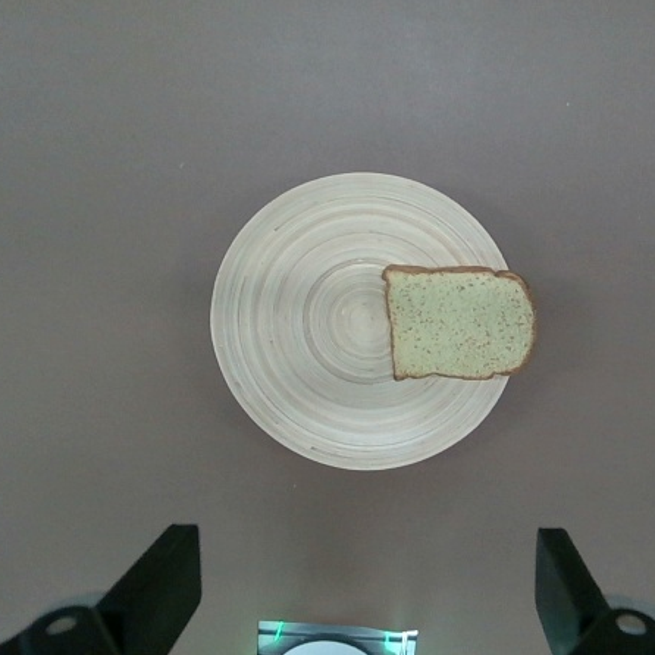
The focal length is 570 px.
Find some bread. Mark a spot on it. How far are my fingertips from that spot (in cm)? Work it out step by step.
Where the fingertips would meet: pixel (371, 538), depth ≈ 16.4 cm
Bread: pixel (458, 322), depth ≈ 54.2 cm
Ahead = object depth - fingertip depth = 54.2 - 16.4 = 37.8 cm
Right of the fingertips ≈ 6.0 cm
Down from the fingertips ≈ -6.3 cm
Distance = √(ahead² + right² + down²) = √(37.8² + 6.0² + (-6.3)²) = 38.8 cm
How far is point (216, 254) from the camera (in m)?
0.57
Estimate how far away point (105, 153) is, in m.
0.54
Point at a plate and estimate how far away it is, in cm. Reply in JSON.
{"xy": [300, 347], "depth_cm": 58.3}
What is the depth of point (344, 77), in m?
0.52
